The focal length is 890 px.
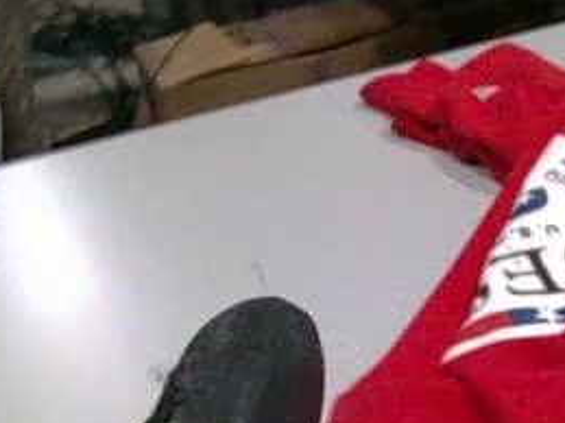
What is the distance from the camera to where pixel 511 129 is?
1.697 feet

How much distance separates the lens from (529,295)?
341mm

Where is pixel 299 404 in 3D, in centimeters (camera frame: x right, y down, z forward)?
(0.2, 1.9, 8.9)

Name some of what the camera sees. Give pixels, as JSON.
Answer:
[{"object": "grey table", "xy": [83, 321]}]

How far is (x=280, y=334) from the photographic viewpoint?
0.092 metres

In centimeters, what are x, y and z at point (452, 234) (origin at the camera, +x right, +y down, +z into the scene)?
(9.1, 1.2, 46.9)

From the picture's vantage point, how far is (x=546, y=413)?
0.255 metres

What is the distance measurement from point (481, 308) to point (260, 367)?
0.888 feet

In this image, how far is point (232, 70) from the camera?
141.4cm

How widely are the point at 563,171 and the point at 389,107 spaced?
22.8cm

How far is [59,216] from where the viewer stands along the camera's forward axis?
1.933ft

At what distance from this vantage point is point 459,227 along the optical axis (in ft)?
1.560

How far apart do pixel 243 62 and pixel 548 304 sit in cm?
113.9

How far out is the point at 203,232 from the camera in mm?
528
